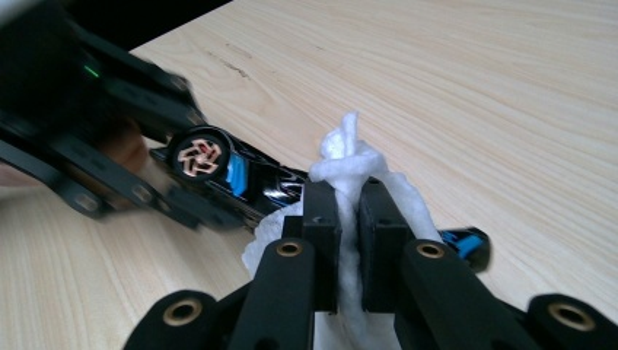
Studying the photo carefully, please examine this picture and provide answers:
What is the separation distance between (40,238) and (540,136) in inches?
14.29

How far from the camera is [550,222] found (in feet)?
0.567

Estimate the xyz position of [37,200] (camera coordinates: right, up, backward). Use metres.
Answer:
(-0.225, -0.021, -0.261)

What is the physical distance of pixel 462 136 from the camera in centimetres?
22.4

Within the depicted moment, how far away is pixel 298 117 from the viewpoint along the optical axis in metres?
0.270

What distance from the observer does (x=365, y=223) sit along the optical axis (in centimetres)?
8.2

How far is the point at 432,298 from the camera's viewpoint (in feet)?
0.178

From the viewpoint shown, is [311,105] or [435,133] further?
[311,105]

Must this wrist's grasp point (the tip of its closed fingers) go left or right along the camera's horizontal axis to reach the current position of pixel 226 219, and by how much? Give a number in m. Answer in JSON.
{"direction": "left", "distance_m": 0.048}

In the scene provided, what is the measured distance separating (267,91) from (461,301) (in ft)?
0.913

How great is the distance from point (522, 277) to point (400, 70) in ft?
0.647

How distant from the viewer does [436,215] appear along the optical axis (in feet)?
0.617

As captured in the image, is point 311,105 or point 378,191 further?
point 311,105

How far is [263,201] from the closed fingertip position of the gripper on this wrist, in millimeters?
38

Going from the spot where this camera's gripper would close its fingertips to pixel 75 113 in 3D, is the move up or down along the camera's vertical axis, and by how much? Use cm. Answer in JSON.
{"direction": "up", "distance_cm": 3.5}

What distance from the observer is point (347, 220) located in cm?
9.0

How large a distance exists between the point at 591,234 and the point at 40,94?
27.5cm

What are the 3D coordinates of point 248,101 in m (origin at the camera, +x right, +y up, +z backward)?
(-0.057, 0.069, -0.299)

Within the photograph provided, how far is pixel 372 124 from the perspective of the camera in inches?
9.77

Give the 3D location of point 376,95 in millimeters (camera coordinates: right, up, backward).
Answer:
(58, 68, -270)

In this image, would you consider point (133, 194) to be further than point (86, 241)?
No

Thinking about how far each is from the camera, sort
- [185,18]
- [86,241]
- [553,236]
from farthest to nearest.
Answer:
[185,18] → [86,241] → [553,236]

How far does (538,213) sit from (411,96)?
0.128 meters

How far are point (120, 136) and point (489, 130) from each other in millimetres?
242

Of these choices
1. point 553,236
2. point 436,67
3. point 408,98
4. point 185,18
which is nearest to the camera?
point 553,236

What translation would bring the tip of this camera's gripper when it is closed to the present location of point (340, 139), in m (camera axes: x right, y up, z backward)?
(0.003, 0.019, -0.003)

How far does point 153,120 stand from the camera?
166 mm
